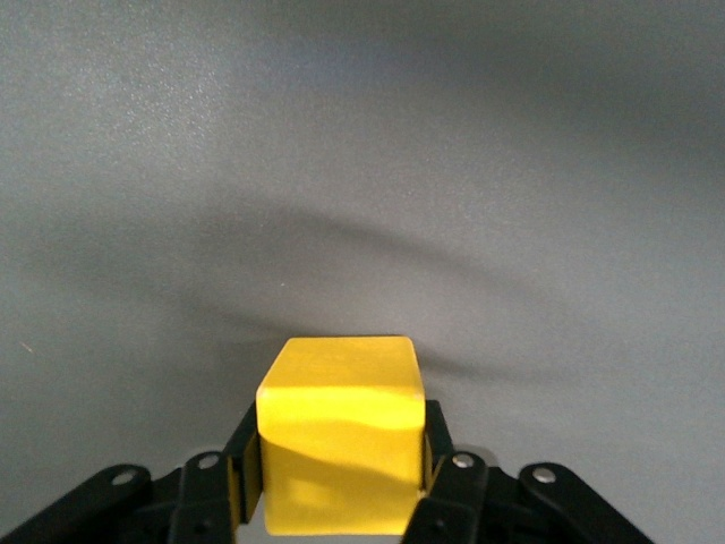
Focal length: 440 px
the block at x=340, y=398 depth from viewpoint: 0.129 m
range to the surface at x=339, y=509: 0.134 m
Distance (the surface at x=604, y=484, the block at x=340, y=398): 0.140 m
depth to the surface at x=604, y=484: 0.191 m
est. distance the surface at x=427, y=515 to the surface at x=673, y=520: 0.176 m
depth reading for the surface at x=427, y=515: 0.088 m
